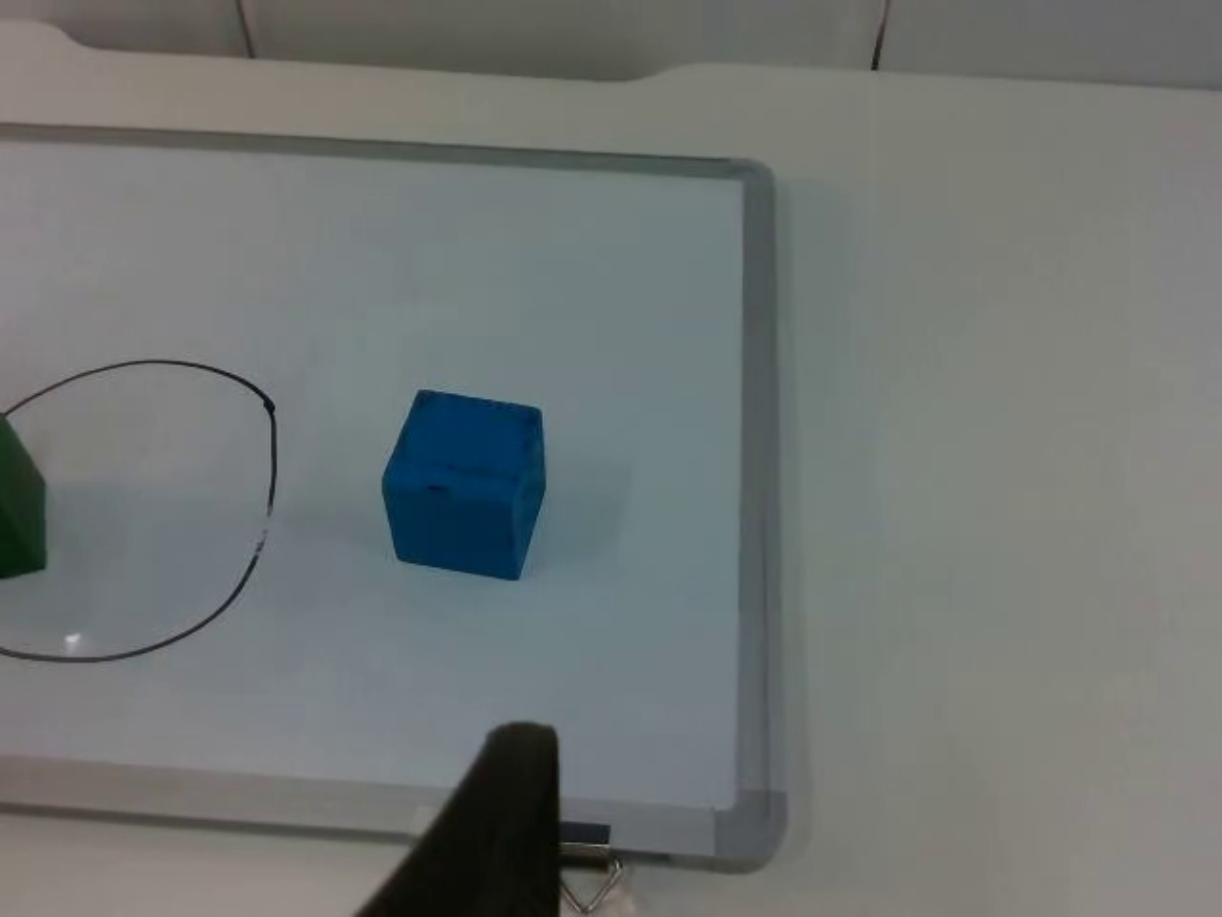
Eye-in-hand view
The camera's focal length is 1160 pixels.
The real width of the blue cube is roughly 63 mm.
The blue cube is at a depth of 425 mm.
